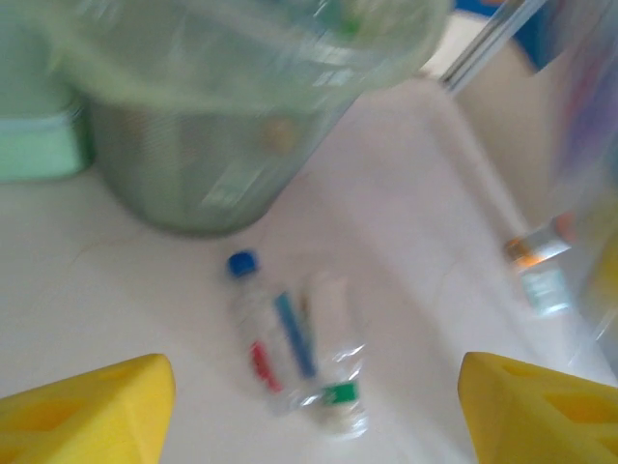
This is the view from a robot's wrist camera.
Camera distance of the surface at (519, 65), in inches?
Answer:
~29.4 inches
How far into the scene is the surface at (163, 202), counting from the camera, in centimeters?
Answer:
~35.3 centimeters
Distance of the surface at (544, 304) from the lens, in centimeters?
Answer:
~60.3 centimeters
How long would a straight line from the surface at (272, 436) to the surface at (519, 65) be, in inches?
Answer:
~31.2 inches
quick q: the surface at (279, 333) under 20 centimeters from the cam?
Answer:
nope
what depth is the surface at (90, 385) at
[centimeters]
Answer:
~7.4 centimeters
